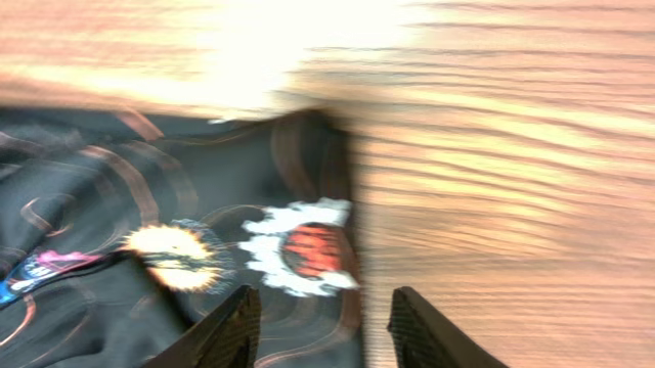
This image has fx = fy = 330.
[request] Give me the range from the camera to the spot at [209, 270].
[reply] Close to 14.3 cm.
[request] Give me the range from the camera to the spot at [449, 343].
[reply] Close to 6.1 cm.
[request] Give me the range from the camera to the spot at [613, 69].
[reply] Close to 13.6 cm.
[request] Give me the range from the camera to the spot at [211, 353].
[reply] Close to 6.0 cm.
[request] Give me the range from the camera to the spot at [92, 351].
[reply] Close to 16.0 cm.
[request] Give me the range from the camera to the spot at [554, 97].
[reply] Close to 13.9 cm.
